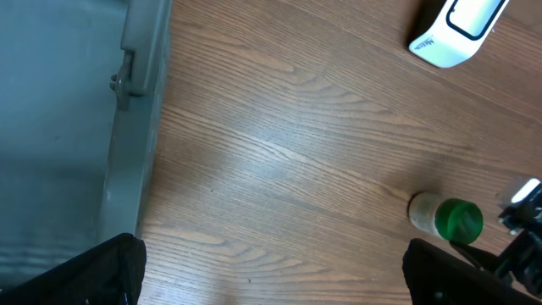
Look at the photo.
Q: does the green-lidded jar fall within 90 cm of gripper tips
A. No B. Yes
A: B. Yes
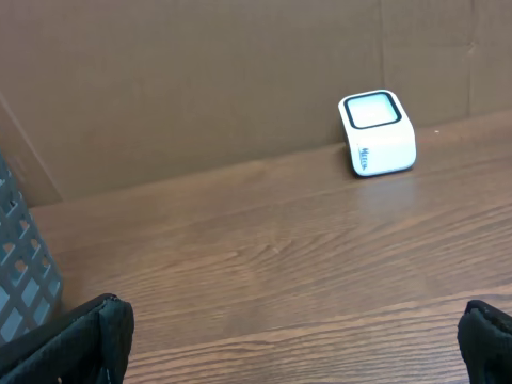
Q: does the grey bin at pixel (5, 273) fall within 22 cm of gripper tips
A. Yes B. No
A: B. No
